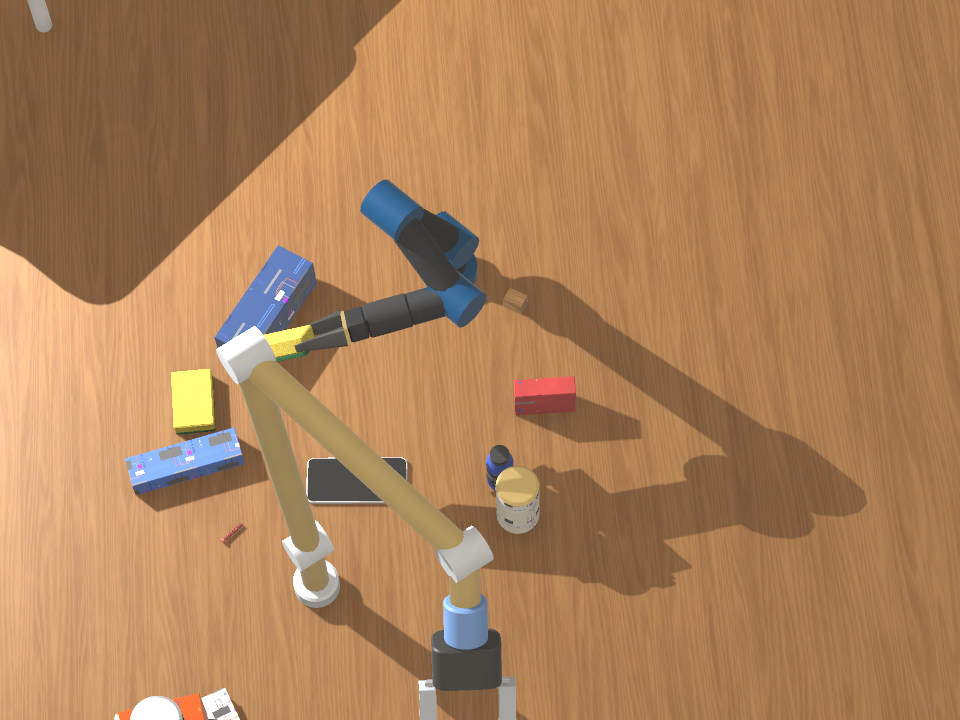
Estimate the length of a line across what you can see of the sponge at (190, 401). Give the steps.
True size ≈ 6.3 cm
Endpoints: (173, 402), (213, 400)
Size in pixels = √((213 − 173)² + (402 − 400)²) = 40 px
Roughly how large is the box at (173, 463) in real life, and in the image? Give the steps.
True size ≈ 17.4 cm
Endpoints: (130, 476), (239, 445)
Size in pixels = √((239 − 130)² + (476 − 445)²) = 113 px
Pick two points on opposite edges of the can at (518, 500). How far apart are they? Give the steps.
True size ≈ 6.3 cm
Endpoints: (496, 500), (538, 500)
Size in pixels = 538 − 496 = 42 px
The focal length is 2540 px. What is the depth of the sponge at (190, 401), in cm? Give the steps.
Depth = focal length × true size / size in pixels = 2540 × 6.3 / 40 = 400.1 cm
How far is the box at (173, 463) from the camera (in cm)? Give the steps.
Depth = focal length × true size / size in pixels = 2540 × 17.4 / 113 = 391.1 cm
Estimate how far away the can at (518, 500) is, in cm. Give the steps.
Depth = focal length × true size / size in pixels = 2540 × 6.3 / 42 = 381.0 cm
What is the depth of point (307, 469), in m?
3.969
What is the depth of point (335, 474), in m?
3.964
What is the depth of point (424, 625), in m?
3.864
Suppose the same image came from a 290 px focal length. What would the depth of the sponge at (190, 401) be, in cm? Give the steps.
Depth = focal length × true size / size in pixels = 290 × 6.3 / 40 = 45.7 cm
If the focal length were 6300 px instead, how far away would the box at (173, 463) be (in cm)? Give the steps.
Depth = focal length × true size / size in pixels = 6300 × 17.4 / 113 = 970.1 cm
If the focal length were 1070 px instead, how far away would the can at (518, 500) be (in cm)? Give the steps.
Depth = focal length × true size / size in pixels = 1070 × 6.3 / 42 = 160.5 cm
